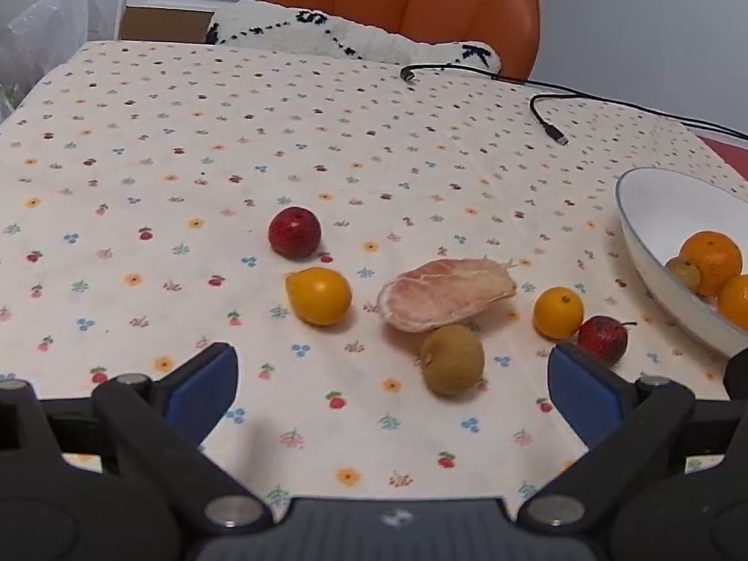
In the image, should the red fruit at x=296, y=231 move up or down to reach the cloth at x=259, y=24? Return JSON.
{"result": "up"}
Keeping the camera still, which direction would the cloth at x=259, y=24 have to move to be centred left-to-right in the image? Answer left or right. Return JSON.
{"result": "right"}
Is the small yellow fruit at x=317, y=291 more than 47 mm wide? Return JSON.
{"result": false}
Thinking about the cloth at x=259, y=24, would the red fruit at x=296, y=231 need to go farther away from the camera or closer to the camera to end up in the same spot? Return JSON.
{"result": "farther"}
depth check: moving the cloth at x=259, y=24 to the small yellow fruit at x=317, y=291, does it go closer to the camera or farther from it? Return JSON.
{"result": "closer"}
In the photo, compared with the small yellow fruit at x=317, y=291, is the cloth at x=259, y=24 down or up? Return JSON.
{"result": "up"}
